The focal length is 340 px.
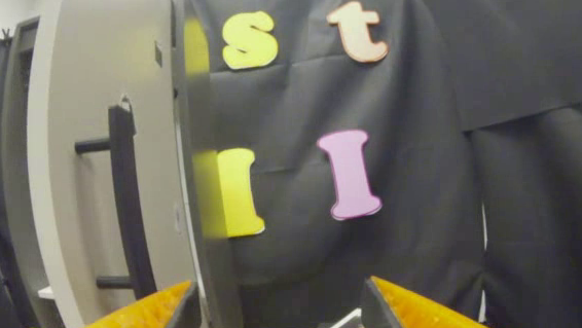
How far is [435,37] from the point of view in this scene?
0.978 m

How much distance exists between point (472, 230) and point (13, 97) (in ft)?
4.204

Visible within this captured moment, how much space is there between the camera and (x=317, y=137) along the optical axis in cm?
101.8

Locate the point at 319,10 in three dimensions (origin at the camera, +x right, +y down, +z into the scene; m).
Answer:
(0.107, -0.624, 1.071)

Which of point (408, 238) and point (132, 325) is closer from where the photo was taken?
point (132, 325)

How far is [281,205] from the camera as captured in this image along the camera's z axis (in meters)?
0.998

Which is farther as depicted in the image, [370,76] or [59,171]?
[370,76]

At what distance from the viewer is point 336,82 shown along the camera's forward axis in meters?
1.022

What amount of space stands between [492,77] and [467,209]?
1.519 feet

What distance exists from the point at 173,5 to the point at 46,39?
0.466 meters

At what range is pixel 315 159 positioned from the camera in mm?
1008

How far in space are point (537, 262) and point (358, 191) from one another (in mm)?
586

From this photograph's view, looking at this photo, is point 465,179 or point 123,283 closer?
point 123,283

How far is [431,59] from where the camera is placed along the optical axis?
97.9 cm

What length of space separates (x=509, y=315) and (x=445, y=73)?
0.908 m

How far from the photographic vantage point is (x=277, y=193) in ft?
3.292

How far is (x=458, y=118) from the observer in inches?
37.66

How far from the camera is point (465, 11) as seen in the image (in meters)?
0.812

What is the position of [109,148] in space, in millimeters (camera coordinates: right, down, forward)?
(-102, -9, 166)

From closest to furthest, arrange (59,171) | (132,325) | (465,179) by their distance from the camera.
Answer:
(132,325)
(59,171)
(465,179)

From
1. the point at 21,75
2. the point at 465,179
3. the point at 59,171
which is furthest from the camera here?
the point at 465,179

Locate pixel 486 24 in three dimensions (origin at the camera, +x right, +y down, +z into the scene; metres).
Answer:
(0.561, -0.443, 0.739)

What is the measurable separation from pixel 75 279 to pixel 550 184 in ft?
2.964
